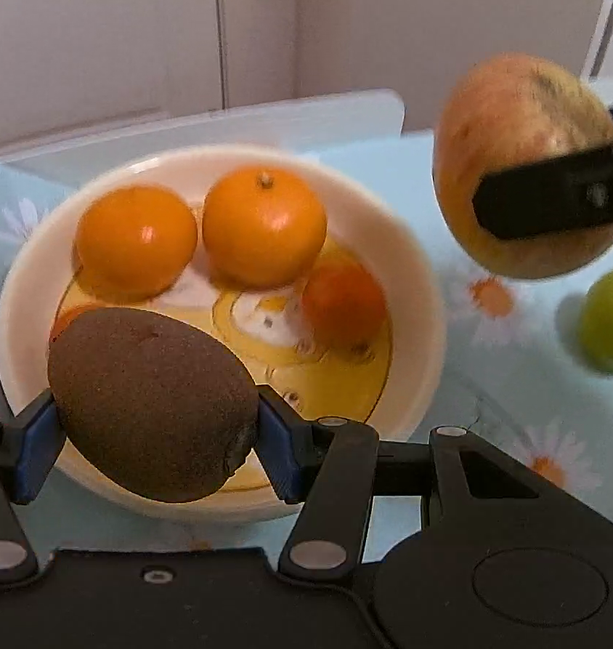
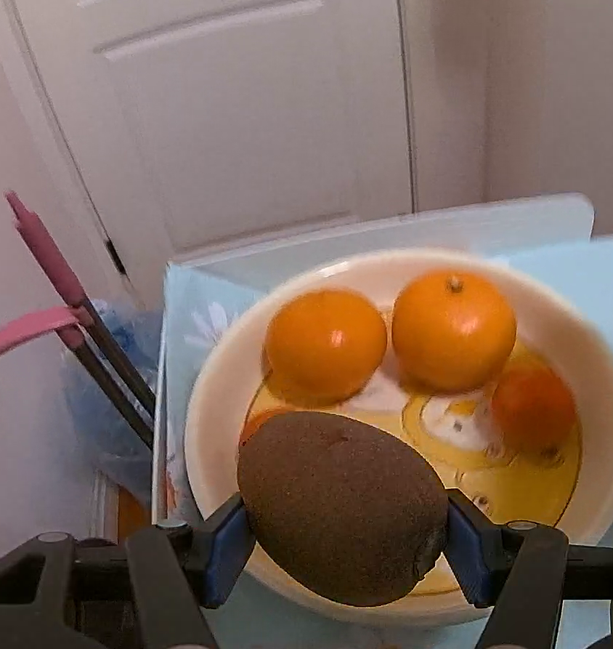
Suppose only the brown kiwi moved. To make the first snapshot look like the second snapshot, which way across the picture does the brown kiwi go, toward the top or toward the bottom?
Toward the bottom
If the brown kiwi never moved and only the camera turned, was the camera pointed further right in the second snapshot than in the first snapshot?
No
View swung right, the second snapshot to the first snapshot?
Yes
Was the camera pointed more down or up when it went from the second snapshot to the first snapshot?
Down
